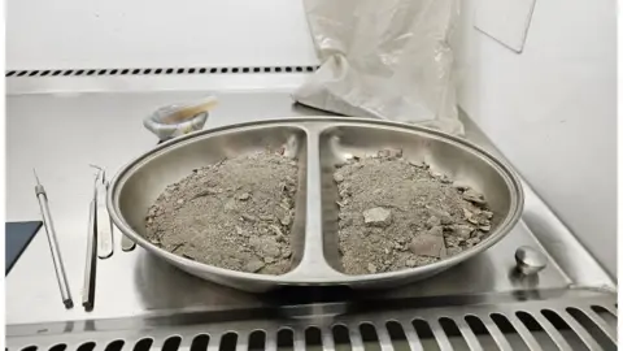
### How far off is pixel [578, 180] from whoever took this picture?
About 64.6 cm

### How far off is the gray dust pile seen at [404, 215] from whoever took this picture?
About 62.9 cm

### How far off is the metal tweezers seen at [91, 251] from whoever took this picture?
About 63.2 cm

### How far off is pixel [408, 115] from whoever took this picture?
About 88.8 cm

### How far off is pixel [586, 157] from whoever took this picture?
About 63.4 cm

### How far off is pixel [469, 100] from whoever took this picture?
About 92.5 cm

